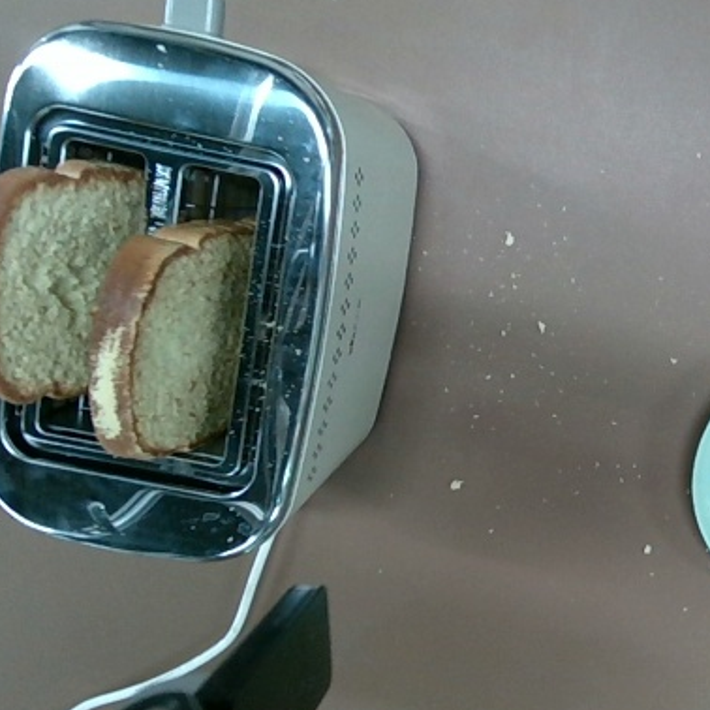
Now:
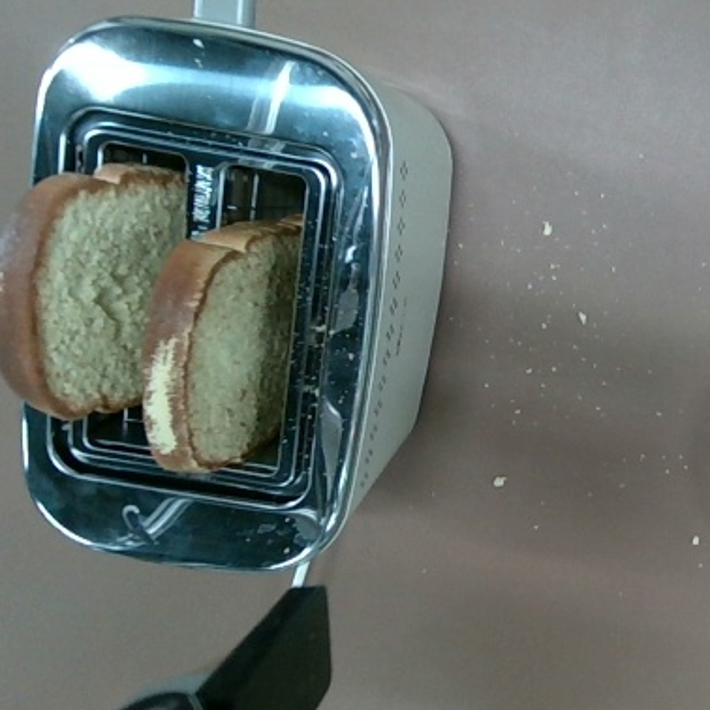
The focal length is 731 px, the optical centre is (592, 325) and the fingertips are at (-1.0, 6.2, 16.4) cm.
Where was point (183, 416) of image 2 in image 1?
[127, 402]
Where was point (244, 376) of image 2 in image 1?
[194, 367]
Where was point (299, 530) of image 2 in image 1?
[243, 520]
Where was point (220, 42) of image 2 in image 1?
[182, 48]
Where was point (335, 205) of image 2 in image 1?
[287, 207]
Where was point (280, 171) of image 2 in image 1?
[238, 173]
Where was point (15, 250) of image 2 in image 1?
out of view
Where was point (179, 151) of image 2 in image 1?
[140, 150]
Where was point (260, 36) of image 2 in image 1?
[221, 44]
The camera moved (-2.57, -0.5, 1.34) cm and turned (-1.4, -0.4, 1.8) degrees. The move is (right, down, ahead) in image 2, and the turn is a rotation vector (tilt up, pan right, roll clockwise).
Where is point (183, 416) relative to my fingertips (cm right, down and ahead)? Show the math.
Match in image 1: (127, 402)
Lens distortion: small
Without the rotation = (127, 402) rotated by (1.4, 0.4, -1.8) degrees = (138, 398)
Shift in x = 138 - 183 = -45 px
Pixels from centre = 138 - 592 = -454 px
Depth = (focal length × move right - pixels from centre × move ahead) / shift = (731 × (-2.57) - (-454) × 1.34) / (-45) = (-1878.67 - (-608.36)) / (-45) = -1270.31 / (-45) = 28.2 cm
Right of the camera = (x - centre x) × depth / focal length = (183 - 592) × 28.2 / 731 = -15.8 cm
Down from the camera = (y - centre y) × depth / focal length = (416 - 325) × 28.2 / 731 = 3.5 cm
Offset = (right, down, depth) - fingertips = (-15.8, 3.5, 28.2) - (-1.0, 6.2, 16.4) = (-14.8, -2.7, 11.8) cm
Between the fingers? no
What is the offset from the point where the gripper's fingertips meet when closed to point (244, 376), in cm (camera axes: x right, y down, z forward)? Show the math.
Match in image 1: (194, 367)
Lens distortion: small
Without the rotation = (194, 367) rotated by (1.4, 0.4, -1.8) degrees = (202, 361)
Shift in x = 202 - 244 = -42 px
Pixels from centre = 202 - 592 = -390 px
Depth = (focal length × move right - pixels from centre × move ahead) / shift = (731 × (-2.57) - (-390) × 1.34) / (-42) = (-1878.67 - (-522.6)) / (-42) = -1356.07 / (-42) = 32.3 cm
Right of the camera = (x - centre x) × depth / focal length = (244 - 592) × 32.3 / 731 = -15.4 cm
Down from the camera = (y - centre y) × depth / focal length = (376 - 325) × 32.3 / 731 = 2.3 cm
Offset = (right, down, depth) - fingertips = (-15.4, 2.3, 32.3) - (-1.0, 6.2, 16.4) = (-14.4, -3.9, 15.9) cm
Between the fingers? no
